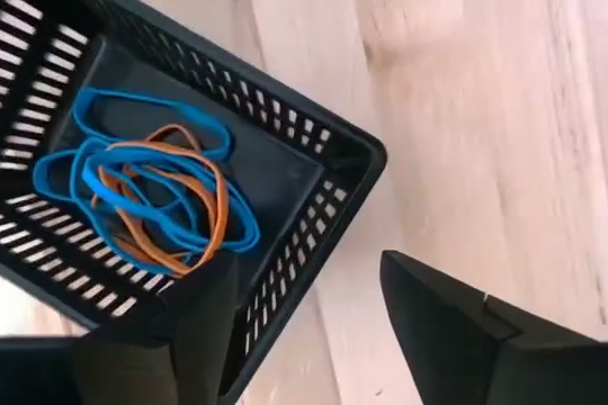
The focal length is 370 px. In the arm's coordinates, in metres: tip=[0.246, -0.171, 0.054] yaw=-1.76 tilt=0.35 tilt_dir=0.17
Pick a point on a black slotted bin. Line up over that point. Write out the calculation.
Black slotted bin: pixel (34, 48)
Where the gripper would land: (313, 262)
Error right in the image: about -0.118 m
Error up in the image: about 0.085 m
Image right, in the arm's axes = (cos(yaw), sin(yaw)) = (cos(-1.76), sin(-1.76)) = (-0.188, -0.982)
Image up, in the arm's axes = (-sin(yaw), cos(yaw)) = (0.982, -0.188)
Move = error right * image right + error up * image up = -0.118 * (-0.188, -0.982) + 0.085 * (0.982, -0.188) = (0.106, 0.100) m
New position = tip + move = (0.246, -0.171) + (0.106, 0.100) = (0.352, -0.071) m
Length of the move = sqrt(0.106^2 + 0.100^2) = 0.146 m
Lined up already (within 0.02 m)? 0.146 >= 0.02, so no
